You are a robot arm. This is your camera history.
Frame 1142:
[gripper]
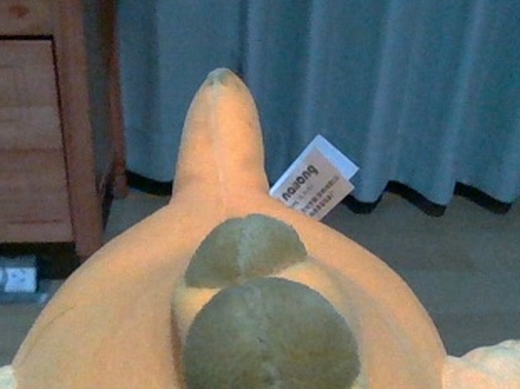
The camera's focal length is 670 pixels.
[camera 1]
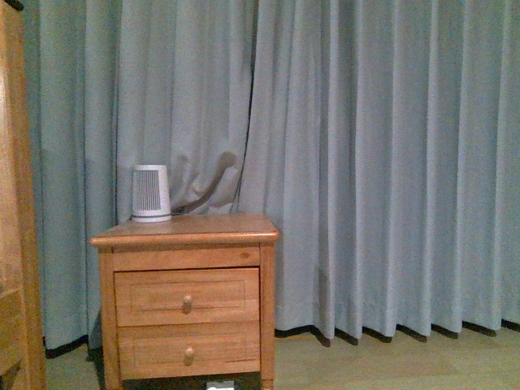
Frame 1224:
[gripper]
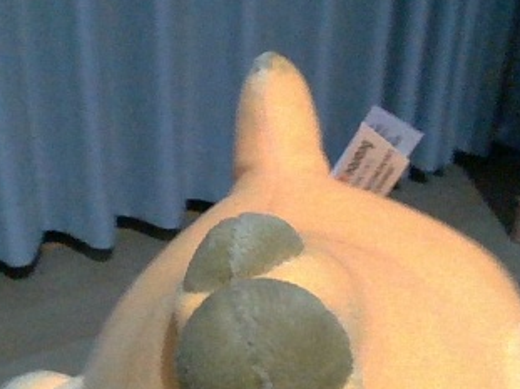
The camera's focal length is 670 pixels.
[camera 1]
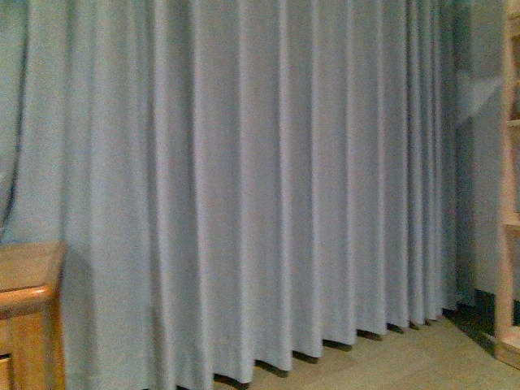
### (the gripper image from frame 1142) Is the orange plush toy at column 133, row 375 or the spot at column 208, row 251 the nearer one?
the spot at column 208, row 251

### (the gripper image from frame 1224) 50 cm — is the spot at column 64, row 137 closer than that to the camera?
no

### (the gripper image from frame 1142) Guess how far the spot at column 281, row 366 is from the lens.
6.6 cm

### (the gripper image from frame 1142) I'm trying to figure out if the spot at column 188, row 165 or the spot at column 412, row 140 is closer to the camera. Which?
the spot at column 188, row 165

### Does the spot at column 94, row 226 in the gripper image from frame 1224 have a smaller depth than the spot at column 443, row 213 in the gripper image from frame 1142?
yes

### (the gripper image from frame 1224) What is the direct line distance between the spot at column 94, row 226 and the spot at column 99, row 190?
6.4 cm

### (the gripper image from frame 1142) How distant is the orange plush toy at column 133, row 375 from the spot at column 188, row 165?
10.5 cm

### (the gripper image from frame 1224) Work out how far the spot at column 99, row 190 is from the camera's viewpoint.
103.6 cm

